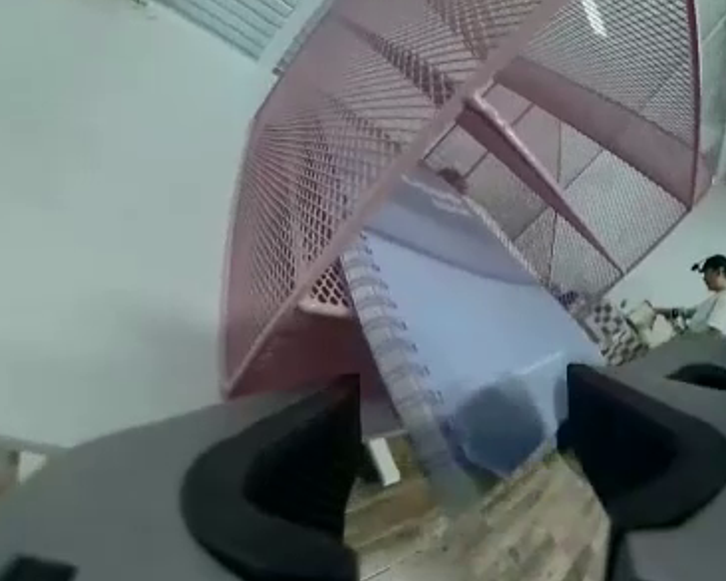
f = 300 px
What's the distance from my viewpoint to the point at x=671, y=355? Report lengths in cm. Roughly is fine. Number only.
10
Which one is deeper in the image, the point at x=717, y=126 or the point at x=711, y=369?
point at x=717, y=126
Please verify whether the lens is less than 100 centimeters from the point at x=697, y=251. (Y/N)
N
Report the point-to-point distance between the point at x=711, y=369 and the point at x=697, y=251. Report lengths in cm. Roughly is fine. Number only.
303
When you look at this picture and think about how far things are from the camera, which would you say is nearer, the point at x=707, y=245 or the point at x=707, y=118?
point at x=707, y=118
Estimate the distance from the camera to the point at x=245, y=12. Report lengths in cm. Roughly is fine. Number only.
40
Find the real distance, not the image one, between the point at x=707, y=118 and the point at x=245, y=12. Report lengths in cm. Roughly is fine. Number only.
213
